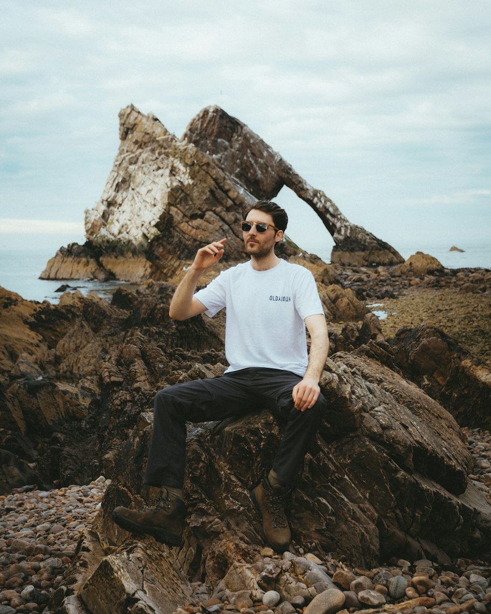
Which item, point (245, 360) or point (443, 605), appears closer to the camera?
point (443, 605)

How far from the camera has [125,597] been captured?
3862 millimetres

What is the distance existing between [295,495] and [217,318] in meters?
8.66

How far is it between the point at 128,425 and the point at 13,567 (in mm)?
3310

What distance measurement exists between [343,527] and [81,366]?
955 centimetres

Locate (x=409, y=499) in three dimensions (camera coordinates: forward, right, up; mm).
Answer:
(5139, 1467, -1722)

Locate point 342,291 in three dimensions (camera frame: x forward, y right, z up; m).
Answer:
(22.35, 3.75, 0.60)

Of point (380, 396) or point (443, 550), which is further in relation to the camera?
point (380, 396)

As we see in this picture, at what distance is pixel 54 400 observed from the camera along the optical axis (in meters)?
10.4

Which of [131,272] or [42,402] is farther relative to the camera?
[131,272]

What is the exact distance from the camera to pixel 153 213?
148 ft

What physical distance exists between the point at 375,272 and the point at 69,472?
3682 cm

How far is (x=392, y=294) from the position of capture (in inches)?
1124

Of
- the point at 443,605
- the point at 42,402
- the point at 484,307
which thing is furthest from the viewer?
the point at 484,307

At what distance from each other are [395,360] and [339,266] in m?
37.8

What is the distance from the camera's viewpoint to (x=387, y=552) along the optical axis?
16.3 feet

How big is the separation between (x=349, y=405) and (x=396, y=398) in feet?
7.29

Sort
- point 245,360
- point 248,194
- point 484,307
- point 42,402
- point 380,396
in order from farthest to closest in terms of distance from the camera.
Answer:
point 248,194 → point 484,307 → point 42,402 → point 380,396 → point 245,360

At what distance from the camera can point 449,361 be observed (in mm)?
10220

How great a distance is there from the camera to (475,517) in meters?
5.56

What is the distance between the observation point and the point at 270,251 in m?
5.35

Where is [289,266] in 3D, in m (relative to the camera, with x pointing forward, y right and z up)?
(5.39, 0.41, 0.38)

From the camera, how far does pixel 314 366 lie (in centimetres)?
468
